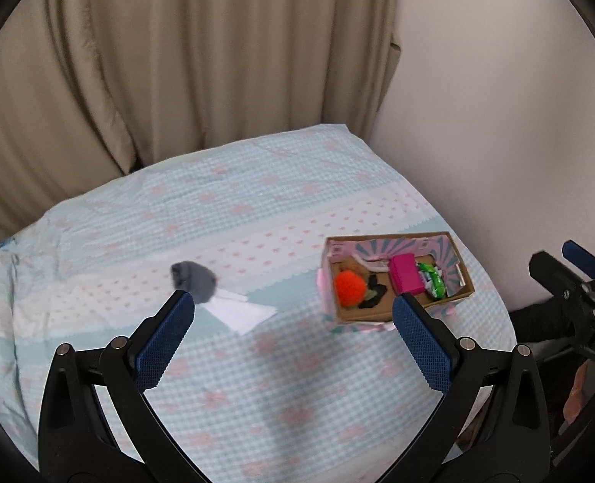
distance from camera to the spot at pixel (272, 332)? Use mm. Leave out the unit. 460
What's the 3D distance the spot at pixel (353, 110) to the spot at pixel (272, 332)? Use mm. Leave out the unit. 940
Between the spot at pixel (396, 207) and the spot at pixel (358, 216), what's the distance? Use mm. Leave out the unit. 143
